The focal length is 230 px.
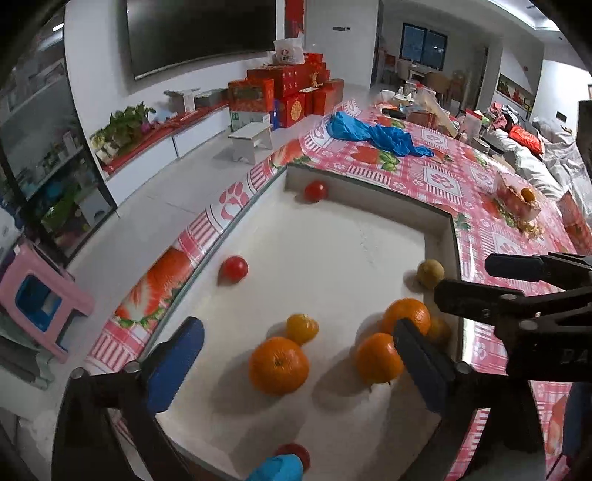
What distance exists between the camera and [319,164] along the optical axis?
33.6 centimetres

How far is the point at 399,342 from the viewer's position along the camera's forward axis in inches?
3.79

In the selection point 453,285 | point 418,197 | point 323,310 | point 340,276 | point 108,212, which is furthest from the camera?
point 108,212

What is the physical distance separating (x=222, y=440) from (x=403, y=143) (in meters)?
0.517

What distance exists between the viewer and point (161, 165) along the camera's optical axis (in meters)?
1.248

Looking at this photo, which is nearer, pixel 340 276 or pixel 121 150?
pixel 340 276

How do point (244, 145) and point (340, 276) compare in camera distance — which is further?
point (244, 145)

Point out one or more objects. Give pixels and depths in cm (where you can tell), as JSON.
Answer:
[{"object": "big orange", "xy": [278, 365], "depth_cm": 12.4}, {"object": "brownish-yellow fruit", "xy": [430, 273], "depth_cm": 18.9}, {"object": "pink stool", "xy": [37, 300]}, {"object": "small yellow-orange mandarin", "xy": [302, 328], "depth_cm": 15.6}, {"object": "shallow white tray", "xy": [333, 266], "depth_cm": 21.1}]

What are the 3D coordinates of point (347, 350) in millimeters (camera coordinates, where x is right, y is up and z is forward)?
(38, -75, 162)

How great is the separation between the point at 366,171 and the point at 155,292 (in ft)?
1.067

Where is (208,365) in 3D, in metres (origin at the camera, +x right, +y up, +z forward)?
(-0.069, -0.086, 0.150)

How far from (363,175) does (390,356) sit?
0.270 m

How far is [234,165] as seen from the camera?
4.489 ft

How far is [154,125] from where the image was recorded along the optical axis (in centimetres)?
120.0

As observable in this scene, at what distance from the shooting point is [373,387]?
0.143 meters

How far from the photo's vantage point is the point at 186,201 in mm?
1146

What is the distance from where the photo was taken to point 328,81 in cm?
213.4

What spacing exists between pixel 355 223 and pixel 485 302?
181 mm
